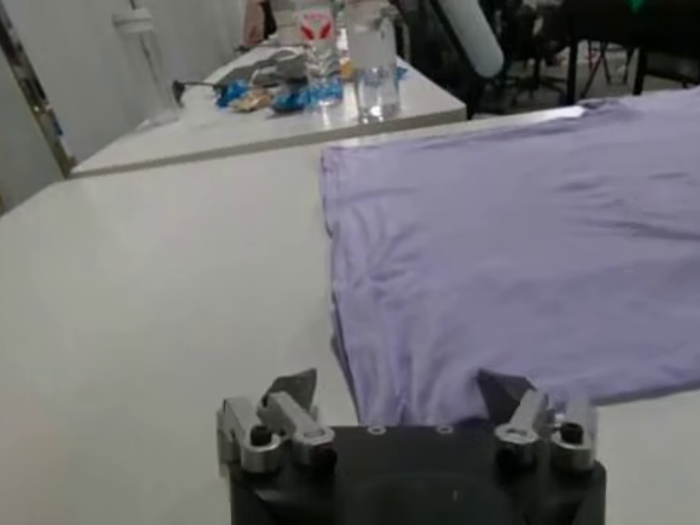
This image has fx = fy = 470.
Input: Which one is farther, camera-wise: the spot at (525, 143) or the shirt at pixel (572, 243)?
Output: spot at (525, 143)
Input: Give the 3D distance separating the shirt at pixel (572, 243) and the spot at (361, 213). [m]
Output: 0.166
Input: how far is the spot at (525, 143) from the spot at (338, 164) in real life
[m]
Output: 0.195
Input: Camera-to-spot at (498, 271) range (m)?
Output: 0.297
